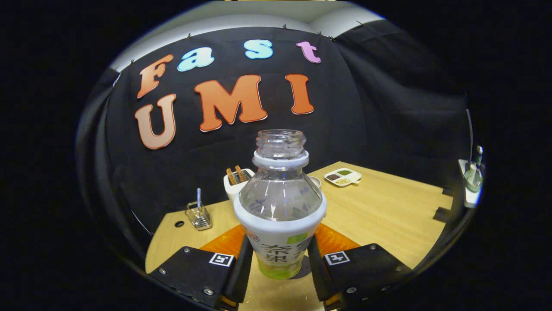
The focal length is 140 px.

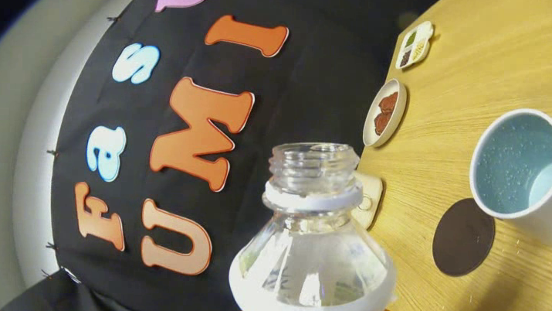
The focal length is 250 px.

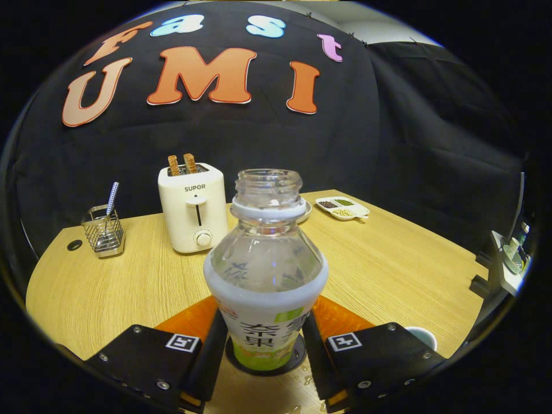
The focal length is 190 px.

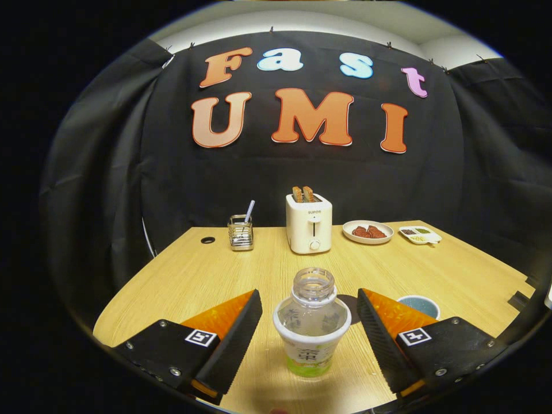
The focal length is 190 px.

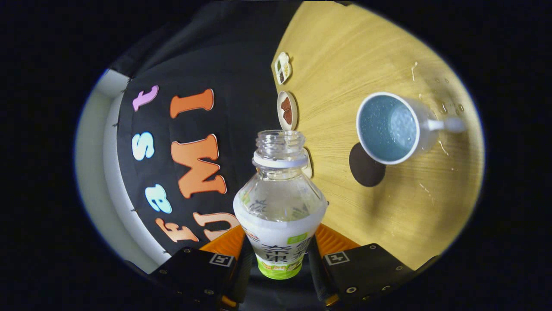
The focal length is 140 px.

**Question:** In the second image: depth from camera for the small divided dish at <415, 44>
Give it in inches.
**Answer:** 21.8

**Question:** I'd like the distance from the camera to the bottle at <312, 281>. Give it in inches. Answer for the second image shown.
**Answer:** 2.7

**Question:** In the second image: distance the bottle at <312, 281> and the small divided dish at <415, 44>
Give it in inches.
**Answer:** 28.5

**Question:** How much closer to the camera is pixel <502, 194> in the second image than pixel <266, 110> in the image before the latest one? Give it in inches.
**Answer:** 21.9

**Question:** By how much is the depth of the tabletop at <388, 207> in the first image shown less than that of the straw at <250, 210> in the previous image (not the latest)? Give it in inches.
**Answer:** 10.0

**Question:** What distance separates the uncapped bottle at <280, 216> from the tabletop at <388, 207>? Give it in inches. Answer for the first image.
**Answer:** 18.1

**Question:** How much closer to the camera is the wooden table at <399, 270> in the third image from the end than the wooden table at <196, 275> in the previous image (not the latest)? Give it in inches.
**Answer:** 4.5

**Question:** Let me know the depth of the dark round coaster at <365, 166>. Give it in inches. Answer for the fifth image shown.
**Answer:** 9.7

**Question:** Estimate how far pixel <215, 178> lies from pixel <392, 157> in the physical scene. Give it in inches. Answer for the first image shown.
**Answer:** 48.2

